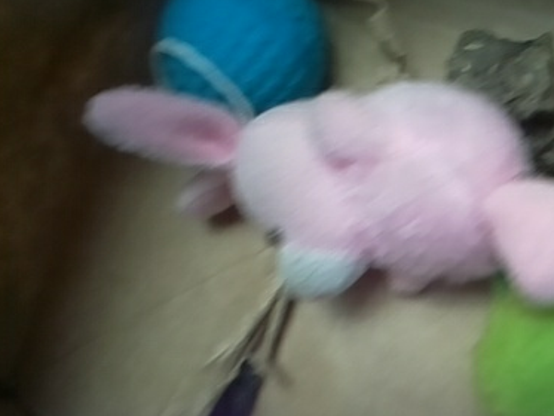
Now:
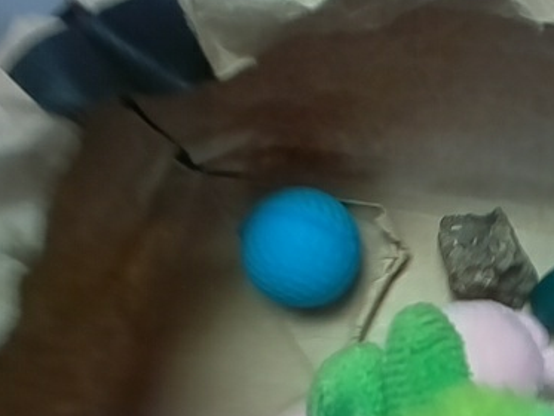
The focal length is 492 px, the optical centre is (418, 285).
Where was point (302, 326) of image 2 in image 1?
hidden
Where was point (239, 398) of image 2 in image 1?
[178, 247]
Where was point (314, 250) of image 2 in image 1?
[259, 45]
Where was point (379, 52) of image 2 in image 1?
out of view
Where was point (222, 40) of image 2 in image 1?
out of view
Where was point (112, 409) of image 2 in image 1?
[42, 241]
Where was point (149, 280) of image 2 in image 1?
[94, 89]
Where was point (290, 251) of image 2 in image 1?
[224, 42]
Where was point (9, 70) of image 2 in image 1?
out of view
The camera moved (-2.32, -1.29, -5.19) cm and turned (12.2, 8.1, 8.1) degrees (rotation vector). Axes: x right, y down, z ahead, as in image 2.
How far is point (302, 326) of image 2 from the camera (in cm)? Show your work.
In image 1: hidden, so can't triangulate
Estimated depth ≈ 19.2 cm
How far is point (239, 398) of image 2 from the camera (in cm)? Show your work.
In image 1: (178, 247)
Lens distortion: small
Without the rotation = (178, 247) rotated by (-12.2, -8.1, -8.1) degrees = (85, 397)
Parallax in x = 85 − 239 = -154 px
Pixels from centre = 85 − 418 = -333 px
Depth = (focal length × move right − pixels from centre × move ahead) / parallax = (492 × (-2.32) − (-333) × (-5.19)) / (-154) = (-1141.44 − 1728.27) / (-154) = -2869.71 / (-154) = 18.6 cm
